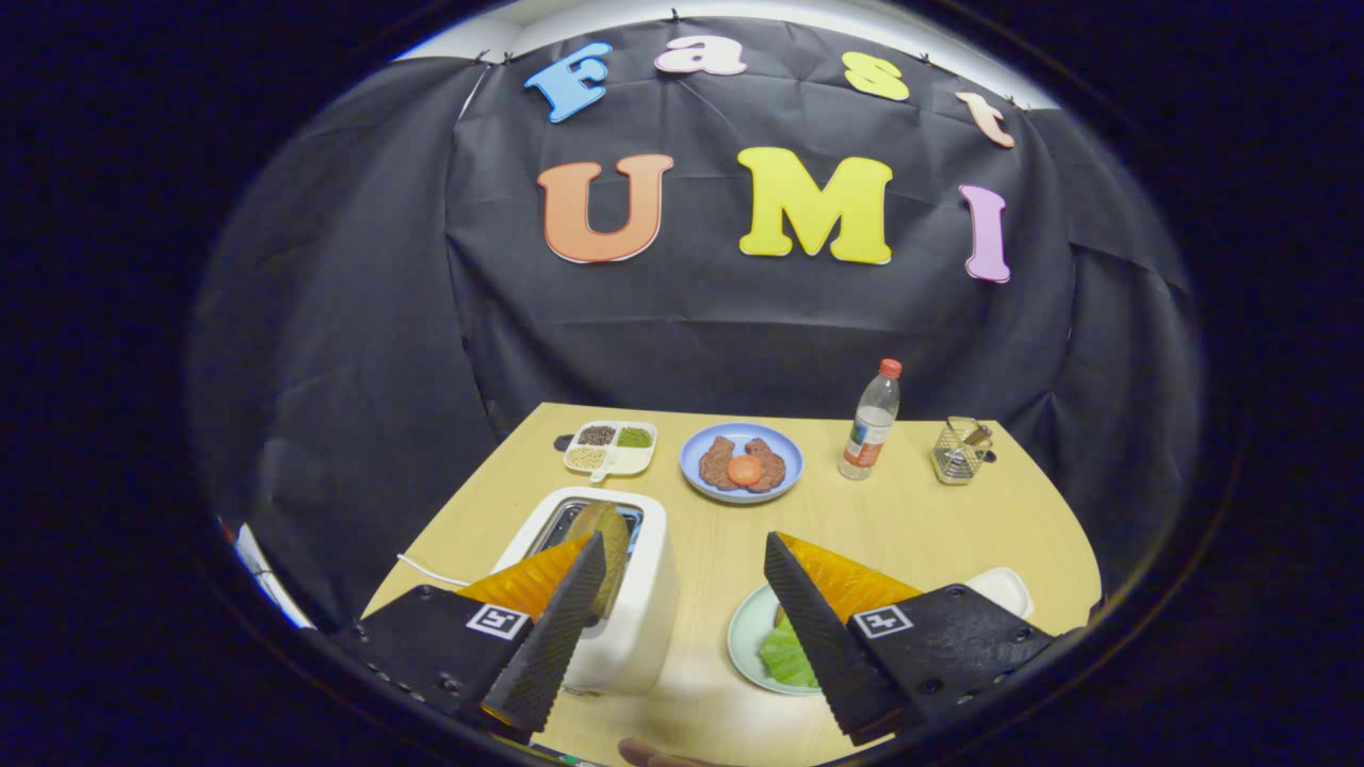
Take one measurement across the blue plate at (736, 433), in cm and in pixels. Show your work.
True size ≈ 21.2 cm
Opposite edges: (680, 463), (802, 463)
Apparent size = 802 - 680 = 122 px
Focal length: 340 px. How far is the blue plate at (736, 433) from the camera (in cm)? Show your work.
Distance from the camera = focal length × true size / apparent size = 340 × 21.2 / 122 = 59.1 cm
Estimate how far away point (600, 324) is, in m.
0.780
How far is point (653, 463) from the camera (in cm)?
59.9
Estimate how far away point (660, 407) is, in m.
0.871
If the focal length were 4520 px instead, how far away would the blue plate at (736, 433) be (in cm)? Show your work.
Distance from the camera = focal length × true size / apparent size = 4520 × 21.2 / 122 = 785.4 cm
